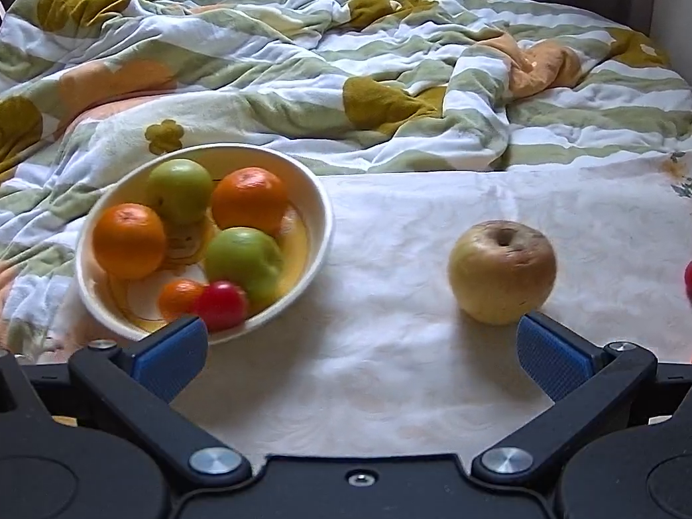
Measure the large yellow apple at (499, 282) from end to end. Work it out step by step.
Real size ≈ 6.7 cm
Edge pixels: (493, 325), (510, 220)
Size in pixels = √((510 - 493)² + (325 - 220)²) = 106 px
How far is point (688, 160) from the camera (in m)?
0.433
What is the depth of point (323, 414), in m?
0.271
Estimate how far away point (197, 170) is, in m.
0.357
